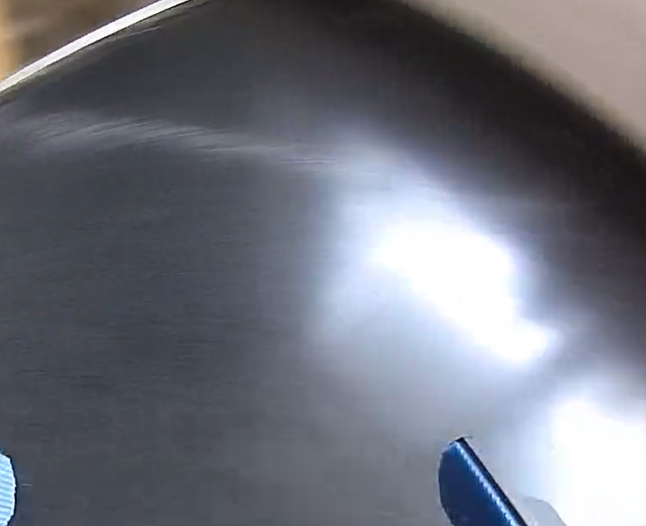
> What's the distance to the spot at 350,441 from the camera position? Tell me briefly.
26.4 centimetres or so.
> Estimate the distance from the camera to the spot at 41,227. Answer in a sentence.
It's 31.6 centimetres away.
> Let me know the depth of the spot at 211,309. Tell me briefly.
Depth: 29.7 centimetres.
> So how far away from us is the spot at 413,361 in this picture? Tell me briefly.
Close to 29.3 centimetres.
